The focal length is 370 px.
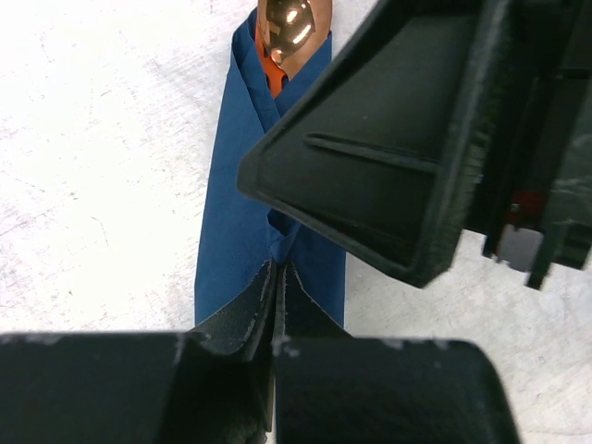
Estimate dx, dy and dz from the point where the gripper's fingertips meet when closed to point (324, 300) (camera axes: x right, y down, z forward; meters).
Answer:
(0.022, 0.025, 0.056)

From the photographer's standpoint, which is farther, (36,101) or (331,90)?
(36,101)

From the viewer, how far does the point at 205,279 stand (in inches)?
7.54

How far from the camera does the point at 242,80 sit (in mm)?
198

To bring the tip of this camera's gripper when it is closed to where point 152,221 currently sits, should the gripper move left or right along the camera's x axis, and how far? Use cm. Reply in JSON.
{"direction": "left", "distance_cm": 7.4}

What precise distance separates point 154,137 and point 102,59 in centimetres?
5.2

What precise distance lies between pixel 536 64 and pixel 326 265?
0.144m

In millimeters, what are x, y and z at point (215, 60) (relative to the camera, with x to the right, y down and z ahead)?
(-45, -95, 207)

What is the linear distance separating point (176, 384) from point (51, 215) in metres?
0.208

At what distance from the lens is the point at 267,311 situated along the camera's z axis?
93mm

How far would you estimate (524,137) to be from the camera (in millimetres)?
81

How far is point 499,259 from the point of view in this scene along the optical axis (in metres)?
0.077

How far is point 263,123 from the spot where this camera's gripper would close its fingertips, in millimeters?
86

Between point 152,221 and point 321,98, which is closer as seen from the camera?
point 321,98

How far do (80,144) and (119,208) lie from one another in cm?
4.2

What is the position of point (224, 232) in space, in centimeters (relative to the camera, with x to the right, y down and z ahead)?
(-3.6, 0.3, 18.6)

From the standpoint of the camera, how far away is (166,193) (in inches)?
8.02

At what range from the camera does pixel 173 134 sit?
0.671ft

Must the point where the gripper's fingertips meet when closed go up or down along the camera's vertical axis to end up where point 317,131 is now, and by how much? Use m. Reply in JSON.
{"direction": "up", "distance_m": 0.044}

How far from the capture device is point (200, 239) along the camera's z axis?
7.91 inches

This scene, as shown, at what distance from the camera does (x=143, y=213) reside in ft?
0.664

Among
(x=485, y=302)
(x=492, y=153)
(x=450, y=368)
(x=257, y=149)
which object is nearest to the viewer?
(x=450, y=368)

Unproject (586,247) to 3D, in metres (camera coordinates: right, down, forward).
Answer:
(0.059, 0.004, 0.072)

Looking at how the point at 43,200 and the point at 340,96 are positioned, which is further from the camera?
the point at 43,200

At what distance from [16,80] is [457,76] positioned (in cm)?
22.7

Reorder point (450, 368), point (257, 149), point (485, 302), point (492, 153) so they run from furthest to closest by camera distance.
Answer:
point (485, 302)
point (257, 149)
point (492, 153)
point (450, 368)

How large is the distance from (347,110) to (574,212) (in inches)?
2.24
